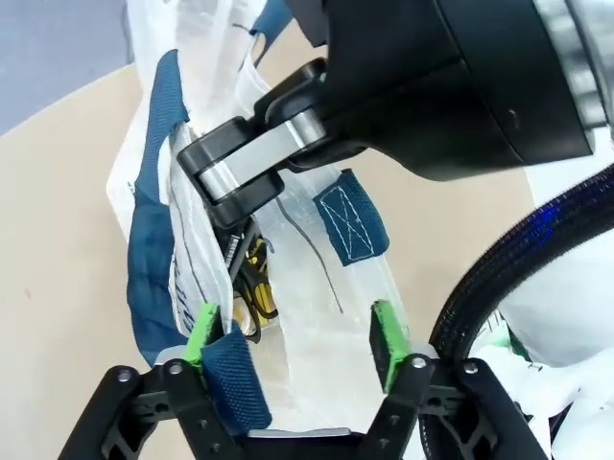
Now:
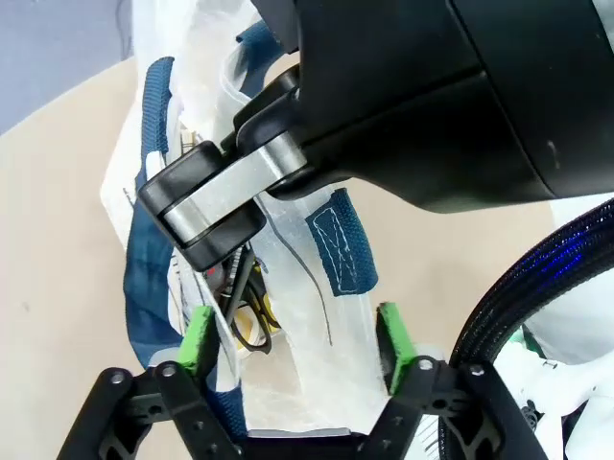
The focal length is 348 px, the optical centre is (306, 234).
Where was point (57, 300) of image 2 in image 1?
[60, 287]
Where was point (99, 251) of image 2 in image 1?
[103, 241]
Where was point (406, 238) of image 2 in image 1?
[393, 238]
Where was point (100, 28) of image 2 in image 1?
[103, 30]
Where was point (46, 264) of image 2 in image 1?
[51, 253]
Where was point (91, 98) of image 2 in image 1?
[100, 97]
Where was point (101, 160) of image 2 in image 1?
[108, 156]
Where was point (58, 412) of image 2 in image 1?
[55, 397]
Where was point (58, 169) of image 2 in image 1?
[66, 162]
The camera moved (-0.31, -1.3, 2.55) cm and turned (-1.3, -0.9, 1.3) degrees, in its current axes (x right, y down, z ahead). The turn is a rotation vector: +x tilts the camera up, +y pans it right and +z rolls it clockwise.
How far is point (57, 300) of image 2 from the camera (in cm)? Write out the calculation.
Same point in image 1: (60, 287)
Lens distortion: too large to triangulate
Depth by eye ≈ 31.3 cm
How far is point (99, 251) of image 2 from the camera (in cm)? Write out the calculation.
Same point in image 1: (103, 241)
Lens distortion: too large to triangulate
Depth by eye ≈ 33.1 cm
